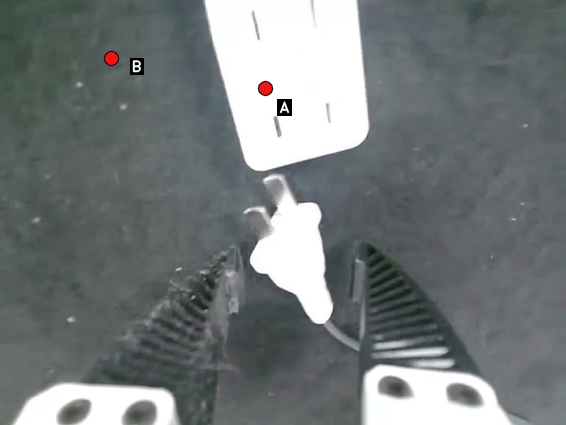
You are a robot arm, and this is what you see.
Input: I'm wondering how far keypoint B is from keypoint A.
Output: 4.0 cm
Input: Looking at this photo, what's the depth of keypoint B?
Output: 9.6 cm
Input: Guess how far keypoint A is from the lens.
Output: 8.6 cm
